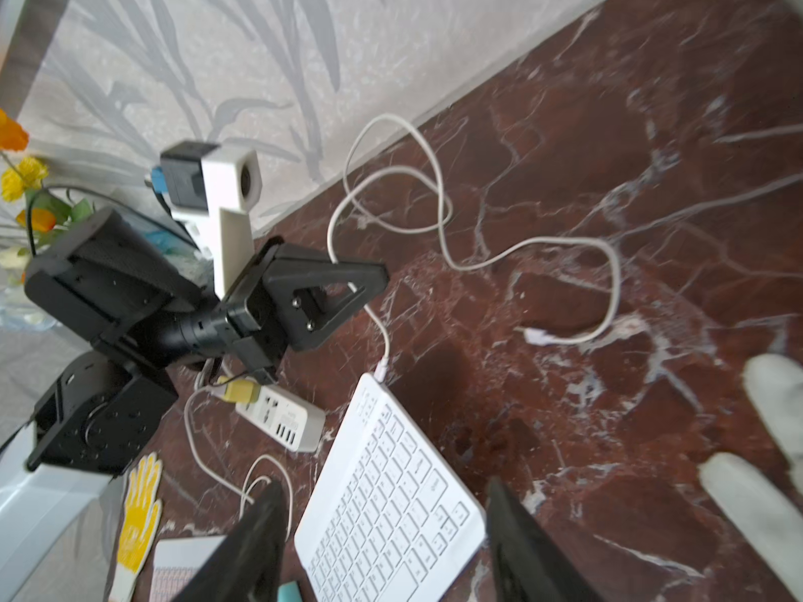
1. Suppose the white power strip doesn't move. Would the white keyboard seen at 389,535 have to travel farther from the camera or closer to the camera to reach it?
farther
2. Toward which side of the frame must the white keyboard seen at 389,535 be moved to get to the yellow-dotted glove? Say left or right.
left
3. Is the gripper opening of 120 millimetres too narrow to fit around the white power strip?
no
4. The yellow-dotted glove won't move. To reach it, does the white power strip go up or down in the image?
down
